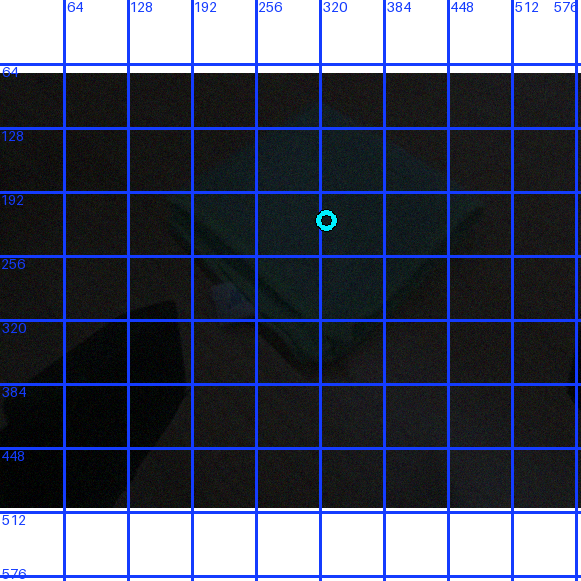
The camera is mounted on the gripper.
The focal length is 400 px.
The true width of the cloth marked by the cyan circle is 0.13 m.
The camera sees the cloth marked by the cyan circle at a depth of 0.19 m.
